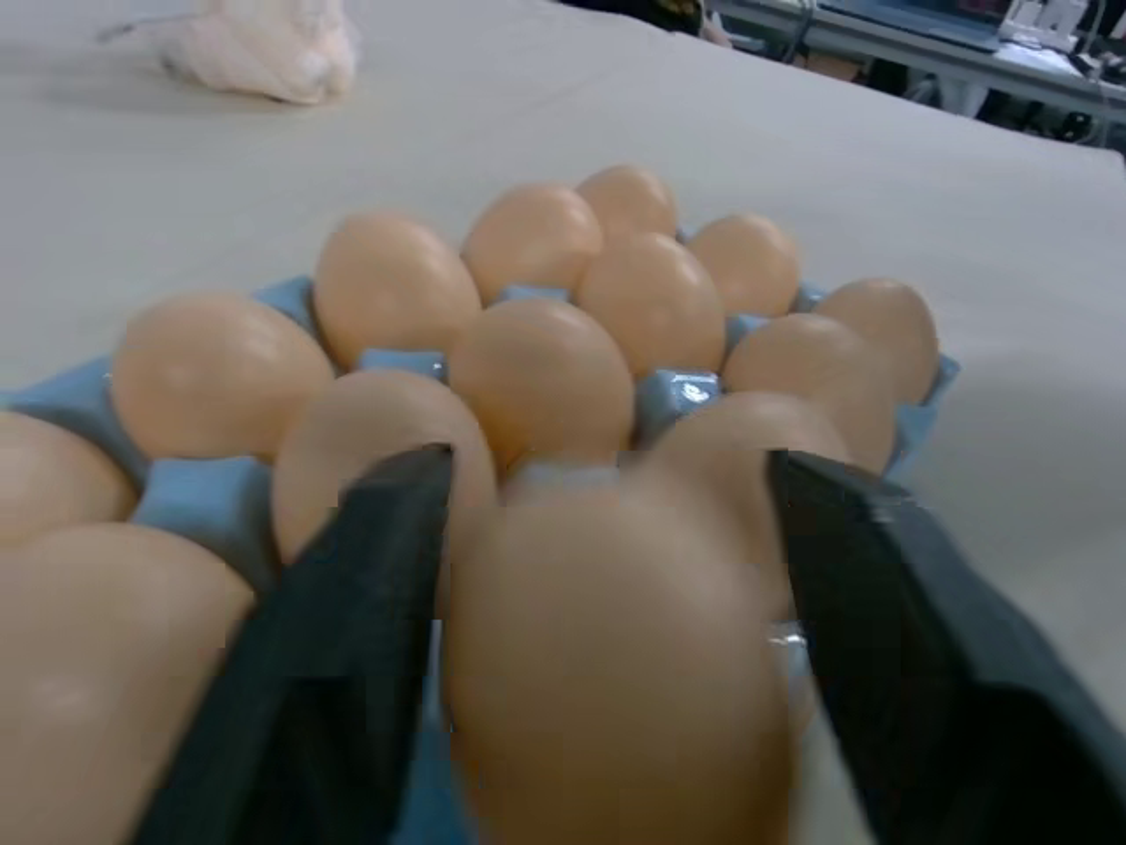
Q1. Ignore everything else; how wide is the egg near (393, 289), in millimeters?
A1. 35 mm

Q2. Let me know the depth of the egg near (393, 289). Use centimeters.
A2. 15 cm

